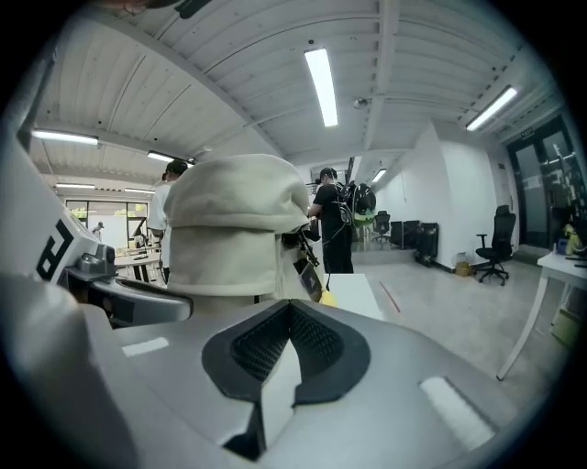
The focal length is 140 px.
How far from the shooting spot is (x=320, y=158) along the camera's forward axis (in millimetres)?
3095

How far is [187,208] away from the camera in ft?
0.68

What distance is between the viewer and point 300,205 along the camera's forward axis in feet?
0.82

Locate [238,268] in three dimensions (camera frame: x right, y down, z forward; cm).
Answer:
(-8.2, 5.4, 19.4)

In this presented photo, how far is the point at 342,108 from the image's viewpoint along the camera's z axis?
69.32 inches

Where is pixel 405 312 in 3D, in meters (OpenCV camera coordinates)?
(1.252, 0.890, 1.147)

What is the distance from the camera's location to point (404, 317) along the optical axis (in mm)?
1089

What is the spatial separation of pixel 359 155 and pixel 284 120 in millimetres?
1969

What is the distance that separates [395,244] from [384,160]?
248.9 centimetres

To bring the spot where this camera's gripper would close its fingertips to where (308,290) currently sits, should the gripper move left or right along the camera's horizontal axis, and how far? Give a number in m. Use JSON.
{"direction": "right", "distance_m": 0.041}

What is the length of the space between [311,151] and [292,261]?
3564 mm

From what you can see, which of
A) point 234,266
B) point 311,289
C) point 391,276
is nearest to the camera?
point 234,266

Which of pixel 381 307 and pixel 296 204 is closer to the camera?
pixel 296 204

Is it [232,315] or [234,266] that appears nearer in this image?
[232,315]

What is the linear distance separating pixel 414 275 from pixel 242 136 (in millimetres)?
4118

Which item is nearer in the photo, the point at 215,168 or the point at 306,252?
the point at 215,168

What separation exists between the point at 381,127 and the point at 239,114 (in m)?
2.65

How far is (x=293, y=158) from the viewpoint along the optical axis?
129.13 inches

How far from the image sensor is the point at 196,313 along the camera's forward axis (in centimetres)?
20.3

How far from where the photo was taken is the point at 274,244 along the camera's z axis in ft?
0.66

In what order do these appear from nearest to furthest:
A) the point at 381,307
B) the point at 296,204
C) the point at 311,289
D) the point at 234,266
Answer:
the point at 234,266, the point at 296,204, the point at 311,289, the point at 381,307

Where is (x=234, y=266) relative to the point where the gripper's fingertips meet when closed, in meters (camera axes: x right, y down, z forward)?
(-0.081, -0.003, 0.089)

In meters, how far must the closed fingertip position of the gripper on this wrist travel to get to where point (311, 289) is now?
0.20

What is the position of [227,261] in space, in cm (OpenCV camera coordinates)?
(-10.0, 4.4, 19.8)

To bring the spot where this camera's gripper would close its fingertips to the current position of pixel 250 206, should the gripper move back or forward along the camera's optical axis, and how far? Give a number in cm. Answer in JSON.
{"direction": "forward", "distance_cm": 8.3}

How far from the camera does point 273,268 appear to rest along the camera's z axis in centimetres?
19.6

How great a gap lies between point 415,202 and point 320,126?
2.80 metres
